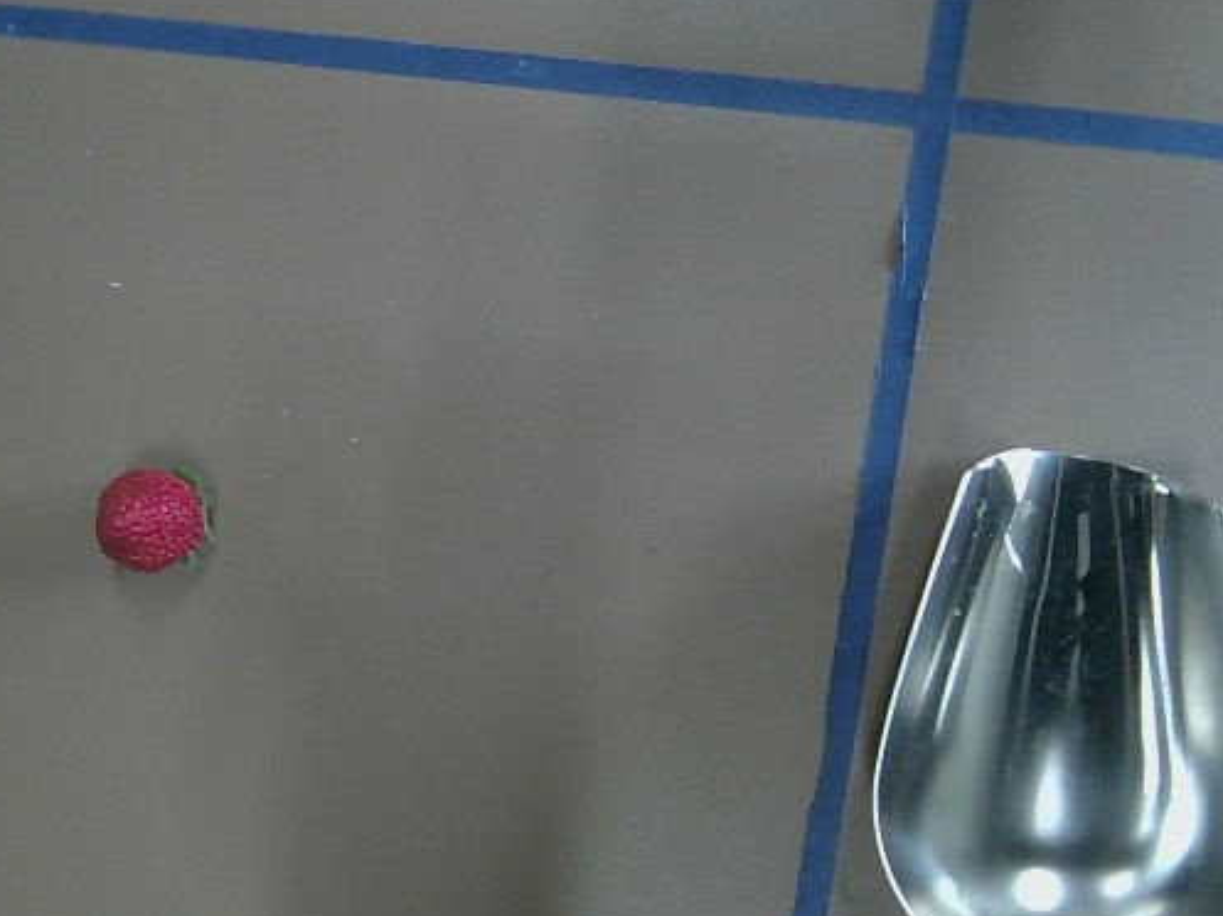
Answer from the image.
Could you tell me the width of the strawberry seen at (156, 525) in cm? Number only.
Answer:
3.1
distance from camera to the strawberry seen at (156, 525) in cm? Number only.
Answer:
33.3
